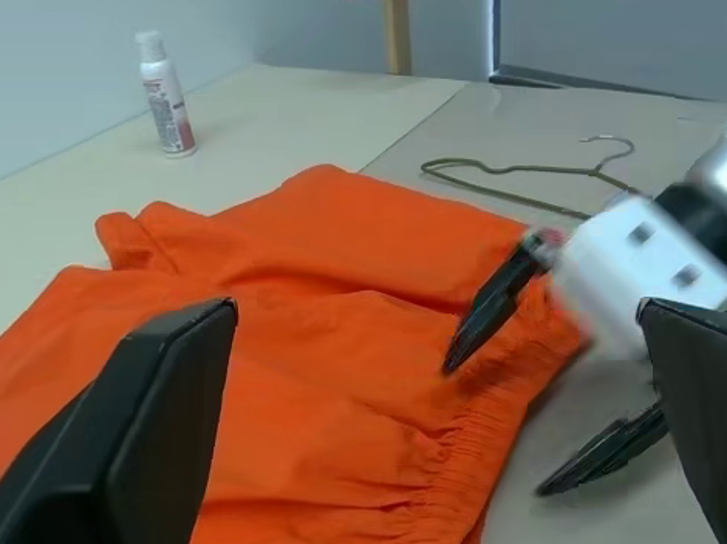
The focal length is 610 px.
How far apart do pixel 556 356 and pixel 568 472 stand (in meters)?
0.085

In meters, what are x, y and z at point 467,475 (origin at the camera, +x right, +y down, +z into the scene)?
(0.049, 0.095, 0.279)

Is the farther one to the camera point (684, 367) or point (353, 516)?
point (353, 516)

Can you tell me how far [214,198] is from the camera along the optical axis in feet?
1.936

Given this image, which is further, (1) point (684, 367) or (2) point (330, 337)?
(2) point (330, 337)

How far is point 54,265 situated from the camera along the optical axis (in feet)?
1.695

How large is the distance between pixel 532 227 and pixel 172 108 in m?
0.412

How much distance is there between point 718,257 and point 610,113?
487 mm

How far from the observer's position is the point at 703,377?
8.3 centimetres

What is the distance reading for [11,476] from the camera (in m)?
0.062

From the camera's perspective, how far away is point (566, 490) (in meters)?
0.275

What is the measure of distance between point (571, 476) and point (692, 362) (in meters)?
0.195

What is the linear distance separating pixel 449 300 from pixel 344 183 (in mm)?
189

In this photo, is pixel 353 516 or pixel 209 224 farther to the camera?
pixel 209 224

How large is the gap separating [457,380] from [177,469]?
0.855 feet

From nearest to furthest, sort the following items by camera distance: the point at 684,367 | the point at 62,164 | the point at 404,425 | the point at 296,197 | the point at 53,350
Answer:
the point at 684,367
the point at 404,425
the point at 53,350
the point at 296,197
the point at 62,164

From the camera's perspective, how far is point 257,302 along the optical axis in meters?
0.407

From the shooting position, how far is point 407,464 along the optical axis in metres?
0.282

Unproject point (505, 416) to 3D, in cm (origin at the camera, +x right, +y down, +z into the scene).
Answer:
(7.2, 7.3, 30.4)

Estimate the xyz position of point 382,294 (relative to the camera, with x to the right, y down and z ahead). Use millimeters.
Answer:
(13, 15, 395)

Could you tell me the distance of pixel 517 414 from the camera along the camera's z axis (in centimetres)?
30.3

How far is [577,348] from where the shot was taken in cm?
34.9

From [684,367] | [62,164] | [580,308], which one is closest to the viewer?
[684,367]
